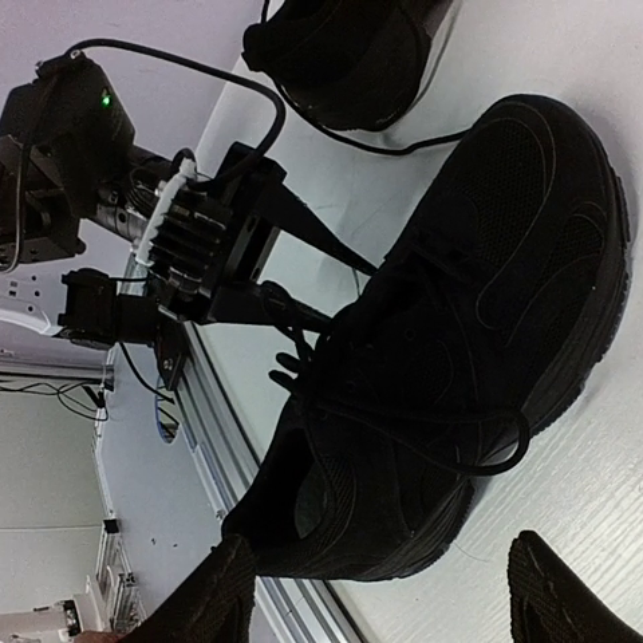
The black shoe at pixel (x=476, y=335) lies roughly 100 mm from the fingertips.
